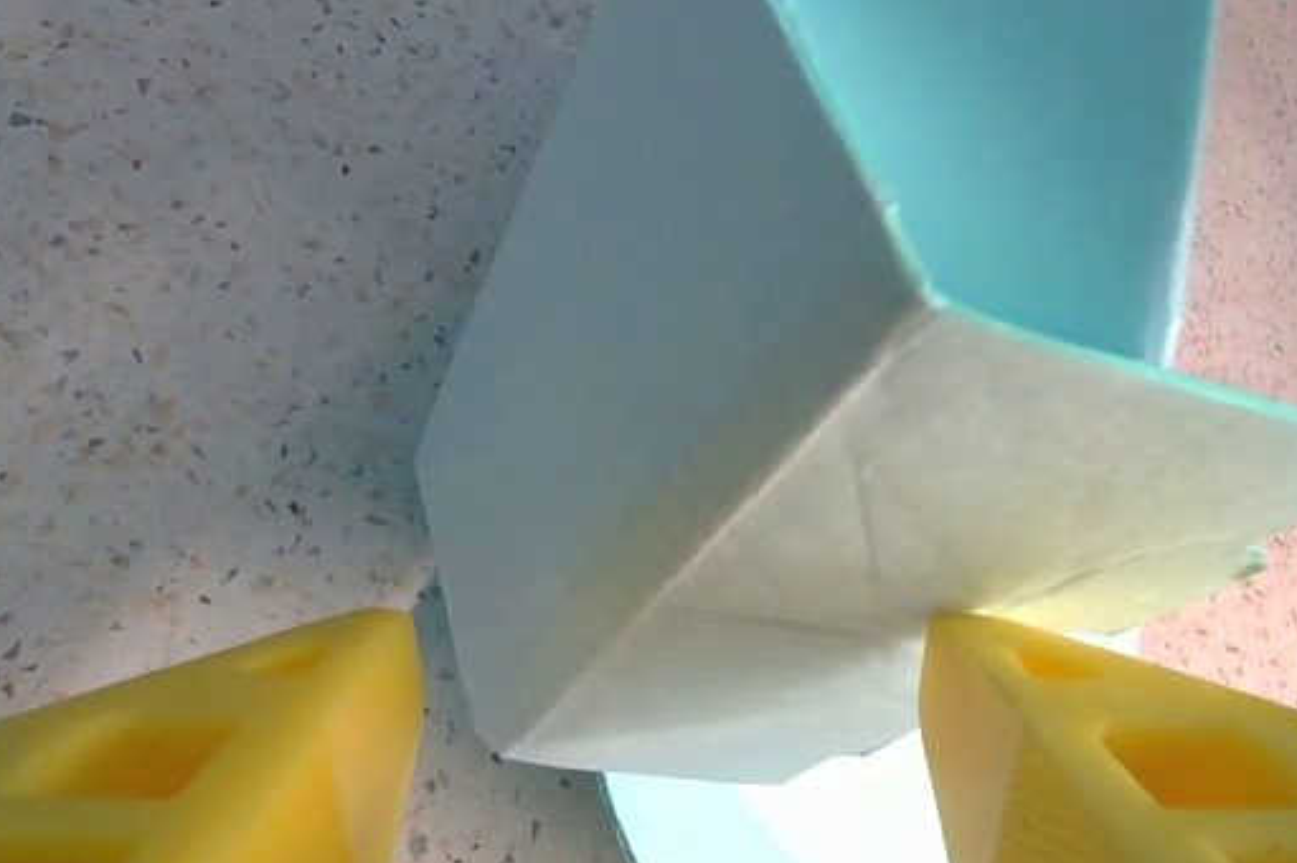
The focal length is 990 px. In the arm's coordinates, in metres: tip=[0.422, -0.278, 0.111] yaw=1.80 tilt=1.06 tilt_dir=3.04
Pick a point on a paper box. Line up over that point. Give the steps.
Paper box: at (711, 379)
Spot straight below the gripper: (670, 663)
Error right in the image ~ -0.010 m (as if seen from straight overhead; perspective puts the point's pixel right of the landing spot)
Error up in the image ~ 0.017 m
Image right, in the arm's axes = (cos(yaw), sin(yaw)) = (cos(1.80), sin(1.80)) = (-0.227, 0.974)
Image up, in the arm's axes = (-sin(yaw), cos(yaw)) = (-0.974, -0.227)
Move = error right * image right + error up * image up = -0.010 * (-0.227, 0.974) + 0.017 * (-0.974, -0.227) = (-0.014, -0.014) m
Goal = tip + move = (0.422, -0.278) + (-0.014, -0.014) = (0.408, -0.292) m
Distance to move = sqrt((-0.014)**2 + (-0.014)**2) = 0.01980 m
Lined up before the move (within 0.02 m)? 0.01980 < 0.02, so yes
